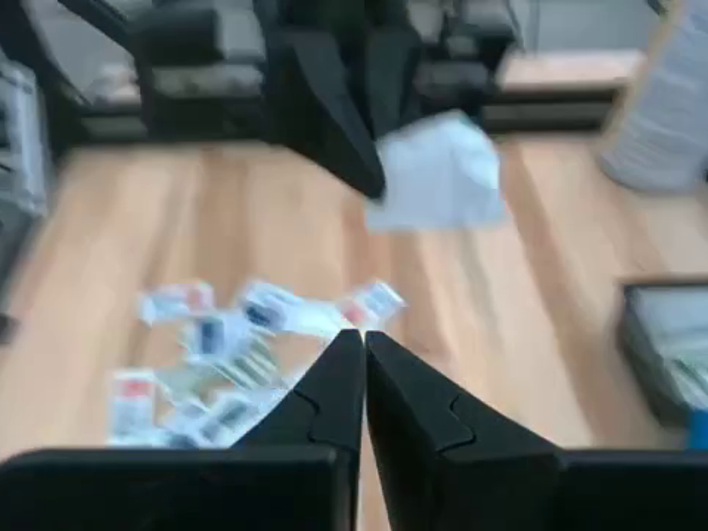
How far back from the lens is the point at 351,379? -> The distance between the lens and the point at 351,379 is 79 millimeters.
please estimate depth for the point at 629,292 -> Relative to the camera, the point at 629,292 sits at a depth of 393 millimeters.
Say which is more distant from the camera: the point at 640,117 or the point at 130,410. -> Depth comparison of the point at 640,117 and the point at 130,410: the farther is the point at 640,117.
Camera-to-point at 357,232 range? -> The point at 357,232 lies at roughly 489 millimeters from the camera.
